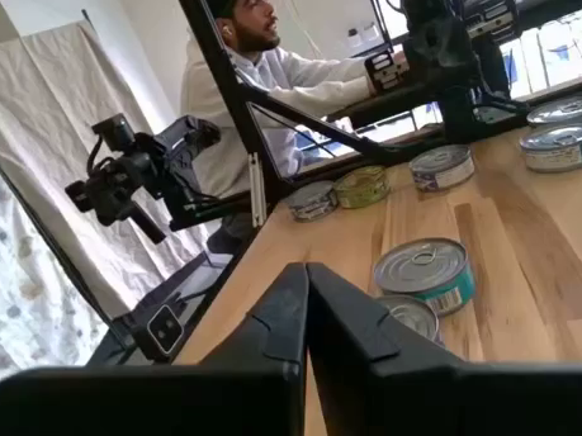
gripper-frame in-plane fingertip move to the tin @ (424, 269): Right: 12 cm, down: 12 cm
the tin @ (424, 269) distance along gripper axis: 23 cm
